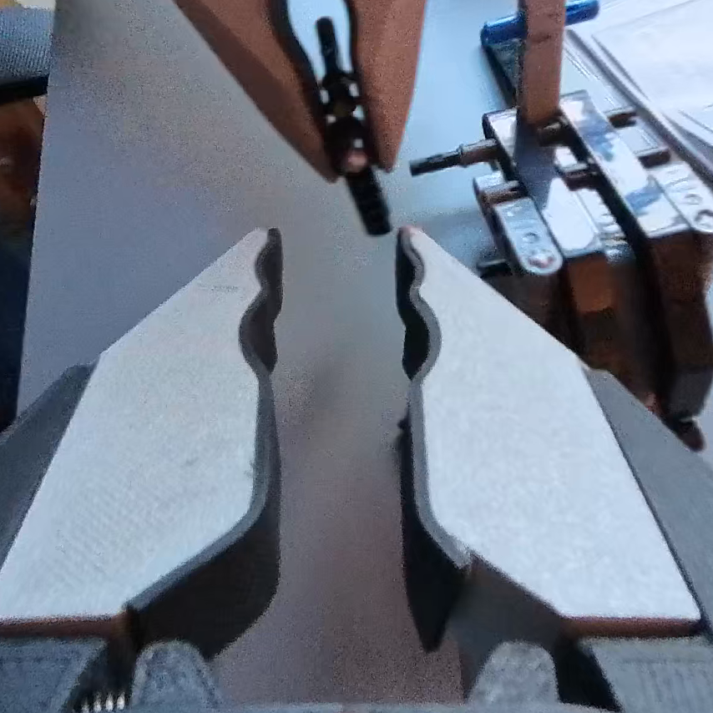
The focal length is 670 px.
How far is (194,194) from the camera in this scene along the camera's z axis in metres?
0.231

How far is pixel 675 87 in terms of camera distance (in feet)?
0.708

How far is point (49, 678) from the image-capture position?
61 millimetres

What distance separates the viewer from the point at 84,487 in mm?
77

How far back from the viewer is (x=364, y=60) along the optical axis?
0.130 m

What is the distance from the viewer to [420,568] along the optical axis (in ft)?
0.257

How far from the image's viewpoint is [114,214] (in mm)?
232
